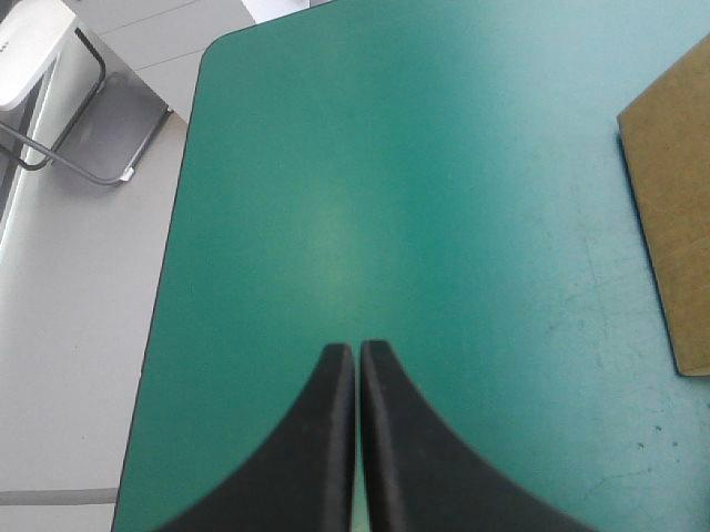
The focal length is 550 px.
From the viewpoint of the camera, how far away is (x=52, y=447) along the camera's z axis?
5.745ft

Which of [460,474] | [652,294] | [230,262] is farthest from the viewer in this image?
[230,262]

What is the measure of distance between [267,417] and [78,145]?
2323mm

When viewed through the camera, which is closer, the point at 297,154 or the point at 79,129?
the point at 297,154

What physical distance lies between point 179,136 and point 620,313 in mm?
2101

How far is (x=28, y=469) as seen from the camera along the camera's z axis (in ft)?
5.750

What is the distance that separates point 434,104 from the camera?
0.461 m

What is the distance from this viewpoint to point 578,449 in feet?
1.037

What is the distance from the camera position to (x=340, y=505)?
6.3 centimetres

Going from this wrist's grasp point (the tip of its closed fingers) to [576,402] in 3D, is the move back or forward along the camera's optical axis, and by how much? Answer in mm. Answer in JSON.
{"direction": "forward", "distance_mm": 207}

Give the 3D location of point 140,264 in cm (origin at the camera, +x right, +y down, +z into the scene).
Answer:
(-75.0, 9.2, 196.7)

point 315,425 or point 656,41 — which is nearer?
point 315,425

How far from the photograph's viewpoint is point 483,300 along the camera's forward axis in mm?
373

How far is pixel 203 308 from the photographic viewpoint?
1.490 feet

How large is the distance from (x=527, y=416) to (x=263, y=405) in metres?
0.182

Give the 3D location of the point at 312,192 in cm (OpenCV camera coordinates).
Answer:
(-3.3, -4.0, 46.7)

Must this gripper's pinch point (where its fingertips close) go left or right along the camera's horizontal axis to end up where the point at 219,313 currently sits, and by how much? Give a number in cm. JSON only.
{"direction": "left", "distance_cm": 10.9}

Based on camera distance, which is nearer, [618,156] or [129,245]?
[618,156]

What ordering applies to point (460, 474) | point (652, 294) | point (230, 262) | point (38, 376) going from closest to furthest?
1. point (460, 474)
2. point (652, 294)
3. point (230, 262)
4. point (38, 376)

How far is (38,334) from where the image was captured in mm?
2002

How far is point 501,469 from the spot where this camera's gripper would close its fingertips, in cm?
24.6

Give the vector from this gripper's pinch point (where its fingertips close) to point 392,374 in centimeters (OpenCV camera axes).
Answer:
(0.6, -0.7, -2.0)

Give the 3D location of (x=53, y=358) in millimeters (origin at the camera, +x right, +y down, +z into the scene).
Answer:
(-1028, 416, 1920)

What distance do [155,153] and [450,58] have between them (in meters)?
1.947

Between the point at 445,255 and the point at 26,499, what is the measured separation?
183.7 centimetres

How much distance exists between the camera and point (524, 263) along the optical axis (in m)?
0.374

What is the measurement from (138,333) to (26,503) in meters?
0.587
